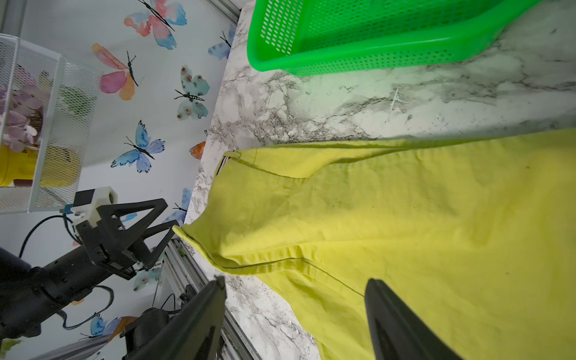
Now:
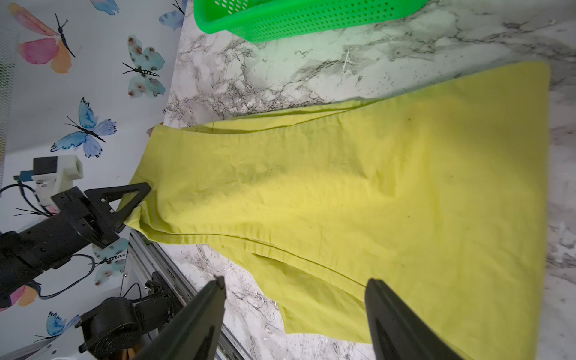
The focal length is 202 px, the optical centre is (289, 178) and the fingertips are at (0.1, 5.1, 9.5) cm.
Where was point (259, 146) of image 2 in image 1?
[316, 179]
